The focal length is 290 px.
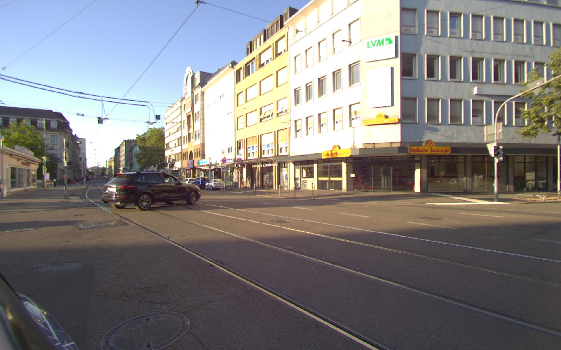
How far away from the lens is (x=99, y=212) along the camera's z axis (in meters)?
12.9

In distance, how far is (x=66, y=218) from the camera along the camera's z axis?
36.5ft

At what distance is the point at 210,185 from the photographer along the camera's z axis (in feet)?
114

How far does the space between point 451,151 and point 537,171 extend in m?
8.90

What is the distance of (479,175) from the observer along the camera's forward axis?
26.7 metres

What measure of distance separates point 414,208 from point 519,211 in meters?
3.85

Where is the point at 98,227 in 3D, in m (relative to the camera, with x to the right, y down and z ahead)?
(-5.42, 1.57, 8.89)

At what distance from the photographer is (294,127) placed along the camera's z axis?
28.6m

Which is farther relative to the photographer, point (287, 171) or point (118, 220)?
point (287, 171)

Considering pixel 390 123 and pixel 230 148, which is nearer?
pixel 390 123

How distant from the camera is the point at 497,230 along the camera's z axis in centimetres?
752

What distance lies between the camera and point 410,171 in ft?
105

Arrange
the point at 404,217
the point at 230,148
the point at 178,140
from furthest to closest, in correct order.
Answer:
1. the point at 178,140
2. the point at 230,148
3. the point at 404,217

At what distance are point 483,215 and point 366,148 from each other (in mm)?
11042

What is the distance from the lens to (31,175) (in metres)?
36.4

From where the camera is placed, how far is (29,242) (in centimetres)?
682

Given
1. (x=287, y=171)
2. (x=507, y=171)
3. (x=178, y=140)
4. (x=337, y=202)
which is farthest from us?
(x=178, y=140)

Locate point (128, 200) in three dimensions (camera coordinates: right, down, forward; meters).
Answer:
(-6.16, 1.06, 12.12)

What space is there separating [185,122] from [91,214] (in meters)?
51.2

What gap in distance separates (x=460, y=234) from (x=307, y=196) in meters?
15.4

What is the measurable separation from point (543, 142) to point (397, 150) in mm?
13157

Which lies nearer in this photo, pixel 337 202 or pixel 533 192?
pixel 337 202

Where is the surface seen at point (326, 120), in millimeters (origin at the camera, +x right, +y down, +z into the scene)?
(4255, -4405, 24570)
